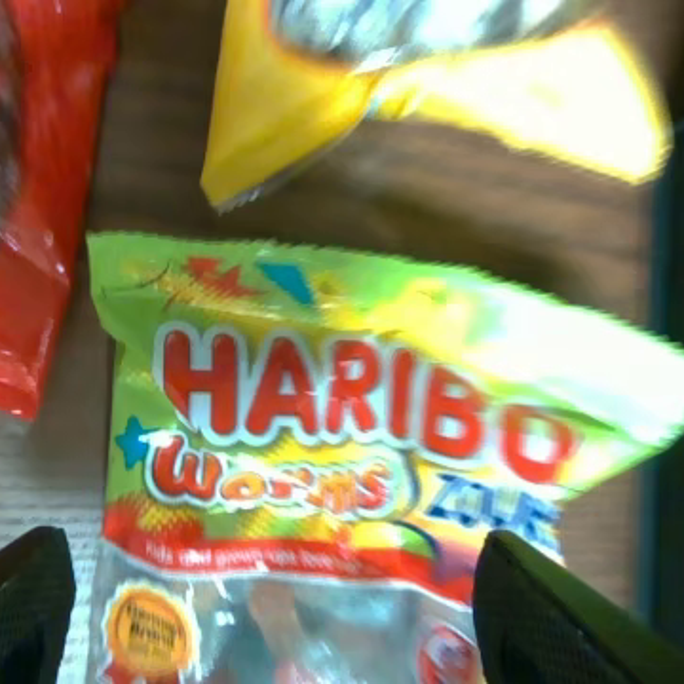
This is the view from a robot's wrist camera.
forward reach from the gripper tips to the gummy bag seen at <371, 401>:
0.05 meters.
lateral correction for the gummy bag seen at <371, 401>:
Right.
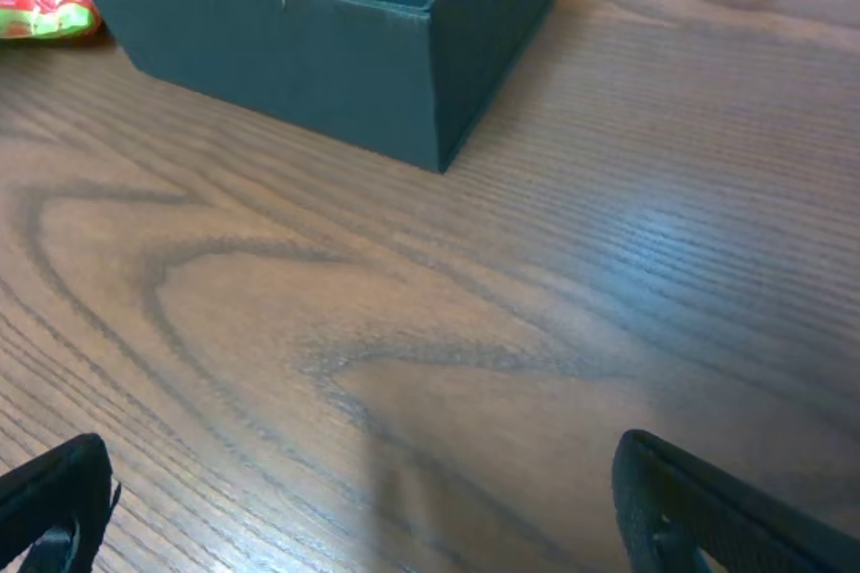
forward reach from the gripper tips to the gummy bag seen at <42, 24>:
0.29 meters.
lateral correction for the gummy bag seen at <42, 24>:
Left.
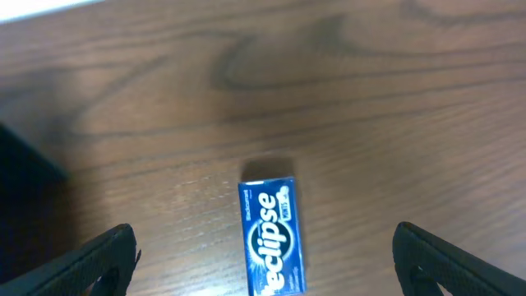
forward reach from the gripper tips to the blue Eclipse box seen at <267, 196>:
0.08 meters.
